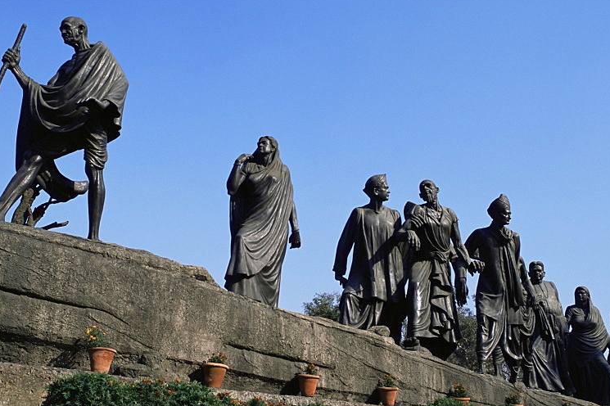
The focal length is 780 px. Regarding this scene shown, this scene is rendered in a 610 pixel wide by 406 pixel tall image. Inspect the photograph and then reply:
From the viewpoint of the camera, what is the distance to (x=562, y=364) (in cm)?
1665

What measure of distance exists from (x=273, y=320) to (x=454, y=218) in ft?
16.6

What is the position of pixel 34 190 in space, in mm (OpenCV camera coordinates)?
(-2923, -137, 8422)

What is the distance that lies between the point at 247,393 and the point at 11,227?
2.73 metres

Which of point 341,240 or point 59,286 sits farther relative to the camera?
point 341,240

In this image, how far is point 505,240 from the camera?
47.2ft

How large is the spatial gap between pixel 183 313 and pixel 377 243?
4821mm

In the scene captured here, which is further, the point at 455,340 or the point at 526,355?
the point at 526,355

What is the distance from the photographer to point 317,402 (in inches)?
316

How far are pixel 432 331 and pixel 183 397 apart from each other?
6180mm

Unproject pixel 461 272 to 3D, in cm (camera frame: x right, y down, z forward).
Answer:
(258, 116, 1288)

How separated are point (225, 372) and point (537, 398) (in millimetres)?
6978

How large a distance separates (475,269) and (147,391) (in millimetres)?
7729

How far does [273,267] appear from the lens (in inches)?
399

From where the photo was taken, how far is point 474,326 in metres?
33.5

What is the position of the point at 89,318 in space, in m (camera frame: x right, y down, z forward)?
(-2.02, 1.08, 7.31)

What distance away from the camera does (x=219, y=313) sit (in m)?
8.31

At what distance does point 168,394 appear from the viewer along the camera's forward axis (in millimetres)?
6774

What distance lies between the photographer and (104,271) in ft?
24.7

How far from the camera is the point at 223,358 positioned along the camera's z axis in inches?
318

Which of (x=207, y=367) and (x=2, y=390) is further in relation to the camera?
(x=207, y=367)

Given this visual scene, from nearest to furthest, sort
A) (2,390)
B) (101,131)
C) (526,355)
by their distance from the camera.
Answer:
(2,390)
(101,131)
(526,355)

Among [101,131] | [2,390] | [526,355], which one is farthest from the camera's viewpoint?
[526,355]
